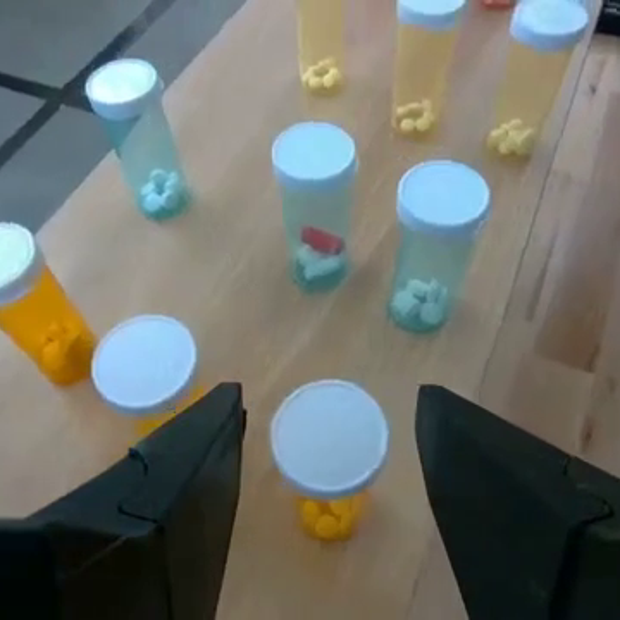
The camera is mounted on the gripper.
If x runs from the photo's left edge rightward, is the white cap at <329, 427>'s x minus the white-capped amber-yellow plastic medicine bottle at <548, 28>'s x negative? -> yes
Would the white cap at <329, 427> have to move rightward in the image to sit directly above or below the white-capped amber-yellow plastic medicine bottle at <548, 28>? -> yes
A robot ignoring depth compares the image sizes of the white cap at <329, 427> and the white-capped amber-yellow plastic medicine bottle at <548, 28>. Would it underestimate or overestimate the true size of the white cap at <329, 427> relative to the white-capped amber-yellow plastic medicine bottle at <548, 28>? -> overestimate
